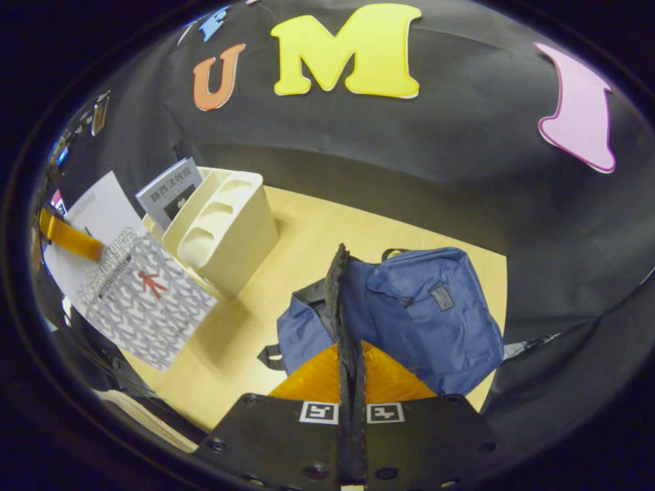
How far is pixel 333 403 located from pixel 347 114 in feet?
1.576

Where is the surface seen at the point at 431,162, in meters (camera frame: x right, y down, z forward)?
(0.195, -0.184, 0.351)

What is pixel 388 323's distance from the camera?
31.8 centimetres

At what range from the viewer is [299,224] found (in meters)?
0.559

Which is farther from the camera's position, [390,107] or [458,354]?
[390,107]

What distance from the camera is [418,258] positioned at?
1.217 feet

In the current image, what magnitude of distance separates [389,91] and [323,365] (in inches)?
17.43

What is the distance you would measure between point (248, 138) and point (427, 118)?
450 millimetres

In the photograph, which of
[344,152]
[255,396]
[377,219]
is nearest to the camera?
[255,396]

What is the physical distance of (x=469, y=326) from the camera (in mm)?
282

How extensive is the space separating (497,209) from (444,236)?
0.169m

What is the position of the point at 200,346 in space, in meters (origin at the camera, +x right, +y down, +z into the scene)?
(-0.293, 0.249, 0.373)

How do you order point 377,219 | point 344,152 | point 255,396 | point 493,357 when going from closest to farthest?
point 255,396, point 493,357, point 344,152, point 377,219

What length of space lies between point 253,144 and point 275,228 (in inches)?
11.03

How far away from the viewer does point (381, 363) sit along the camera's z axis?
0.105 m

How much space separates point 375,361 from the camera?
0.355 ft

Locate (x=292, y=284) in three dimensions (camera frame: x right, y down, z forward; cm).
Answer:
(-7.6, 9.2, 44.9)

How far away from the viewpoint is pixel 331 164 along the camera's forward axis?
1.601 ft

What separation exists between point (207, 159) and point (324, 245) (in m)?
0.580

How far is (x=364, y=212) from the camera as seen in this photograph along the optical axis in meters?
0.563

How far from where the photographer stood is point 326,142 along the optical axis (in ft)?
1.451

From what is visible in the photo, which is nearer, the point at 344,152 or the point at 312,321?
the point at 312,321

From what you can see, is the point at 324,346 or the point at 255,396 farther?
the point at 324,346
